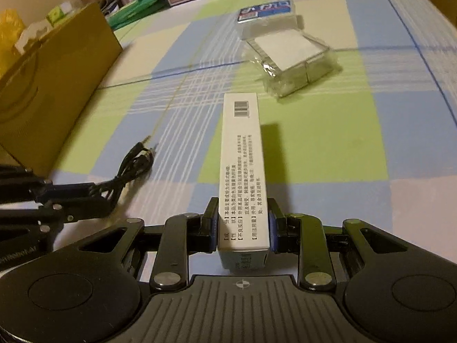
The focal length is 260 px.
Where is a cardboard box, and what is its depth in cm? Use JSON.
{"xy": [23, 122], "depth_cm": 24.9}
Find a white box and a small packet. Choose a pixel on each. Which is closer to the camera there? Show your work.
White box: pixel (243, 232), depth ≈ 11.0 cm
Small packet: pixel (291, 59), depth ≈ 23.6 cm
Depths: 11.0 < 23.6
Closer: white box
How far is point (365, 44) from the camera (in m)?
0.27
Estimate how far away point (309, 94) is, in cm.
24.0
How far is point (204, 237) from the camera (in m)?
0.10
